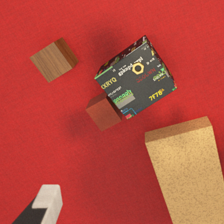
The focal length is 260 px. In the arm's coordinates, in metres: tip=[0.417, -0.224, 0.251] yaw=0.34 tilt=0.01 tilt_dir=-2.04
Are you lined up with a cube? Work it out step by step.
Cube: pixel (54, 59)
Where the gripper would land: (148, 68)
Offset right in the image ≈ -0.120 m
Offset up in the image ≈ 0.005 m
Image right, in the arm's axes = (cos(yaw), sin(yaw)) = (cos(0.34), sin(0.34)) = (0.943, 0.333)
Image up, in the arm's axes = (-sin(yaw), cos(yaw)) = (-0.333, 0.943)
Move = offset right * image right + offset up * image up = -0.120 * (0.943, 0.333) + 0.005 * (-0.333, 0.943) = (-0.115, -0.035) m
Goal = tip + move = (0.417, -0.224) + (-0.115, -0.035) = (0.302, -0.259) m
Distance to move = sqrt((-0.115)^2 + (-0.035)^2) = 0.120 m
Lined up (within 0.02 m)? 0.120 >= 0.02, so no
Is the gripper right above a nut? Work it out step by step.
Nut: pixel (140, 70)
Where the gripper would land: (148, 68)
Offset right in the image ≈ -0.010 m
Offset up in the image ≈ -0.001 m
Image right, in the arm's axes = (cos(yaw), sin(yaw)) = (cos(0.34), sin(0.34)) = (0.943, 0.333)
Image up, in the arm's axes = (-sin(yaw), cos(yaw)) = (-0.333, 0.943)
Move = offset right * image right + offset up * image up = -0.010 * (0.943, 0.333) + (-0.001) * (-0.333, 0.943) = (-0.009, -0.004) m
Goal = tip + move = (0.417, -0.224) + (-0.009, -0.004) = (0.408, -0.228) m
Distance to move = sqrt((-0.009)^2 + (-0.004)^2) = 0.010 m
Lined up (within 0.02 m)? 0.010 < 0.02, so yes
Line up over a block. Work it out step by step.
Block: pixel (103, 111)
Where the gripper would land: (148, 68)
Offset right in the image ≈ -0.061 m
Offset up in the image ≈ -0.068 m
Image right, in the arm's axes = (cos(yaw), sin(yaw)) = (cos(0.34), sin(0.34)) = (0.943, 0.333)
Image up, in the arm's axes = (-sin(yaw), cos(yaw)) = (-0.333, 0.943)
Move = offset right * image right + offset up * image up = -0.061 * (0.943, 0.333) + (-0.068) * (-0.333, 0.943) = (-0.035, -0.084) m
Goal = tip + move = (0.417, -0.224) + (-0.035, -0.084) = (0.382, -0.308) m
Distance to move = sqrt((-0.035)^2 + (-0.084)^2) = 0.091 m
Lined up before the move (within 0.02 m)? 0.091 >= 0.02, so no
